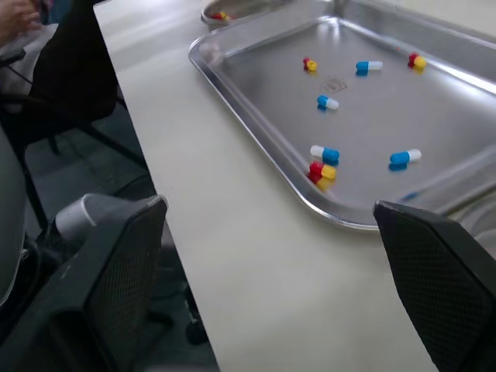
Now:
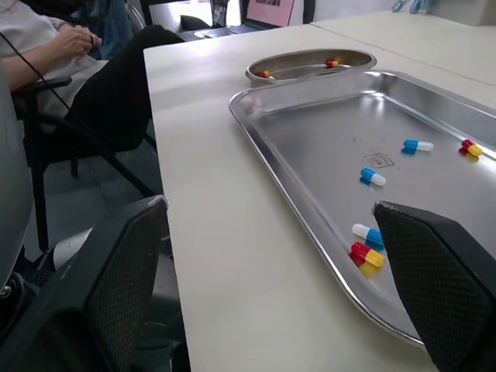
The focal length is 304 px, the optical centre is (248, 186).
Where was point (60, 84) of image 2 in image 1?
[15, 59]
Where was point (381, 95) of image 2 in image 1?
[336, 20]
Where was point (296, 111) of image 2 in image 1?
[255, 50]
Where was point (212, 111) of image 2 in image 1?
[174, 64]
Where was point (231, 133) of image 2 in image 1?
[195, 83]
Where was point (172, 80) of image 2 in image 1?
[129, 37]
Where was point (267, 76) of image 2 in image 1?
[224, 16]
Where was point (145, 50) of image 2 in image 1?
[95, 7]
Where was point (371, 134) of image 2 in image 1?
[327, 61]
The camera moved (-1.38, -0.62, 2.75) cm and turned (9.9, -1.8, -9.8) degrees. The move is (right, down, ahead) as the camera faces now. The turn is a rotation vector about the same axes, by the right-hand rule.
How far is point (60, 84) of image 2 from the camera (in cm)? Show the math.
Same point in image 1: (15, 59)
Lens distortion: small
Corrected for the turn = (15, 59) rotated by (-9.9, 1.8, 9.8) degrees = (62, 86)
Disparity in x = 62 - 60 = 2 px, too small to triangulate
Depth ≈ 88.4 cm
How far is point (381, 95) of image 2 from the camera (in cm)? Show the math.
Same point in image 1: (336, 20)
Lens distortion: small
Corrected for the turn = (336, 20) rotated by (-9.9, 1.8, 9.8) degrees = (361, 98)
Disparity in x = 361 - 381 = -20 px
Pixels from centre = 361 - 248 = 113 px
Depth = (focal length * move right - pixels from centre * move ahead) / disparity = (304 * (-1.38) - 113 * 2.75) / (-20) = (-419.52 - 310.75) / (-20) = -730.27 / (-20) = 36.5 cm
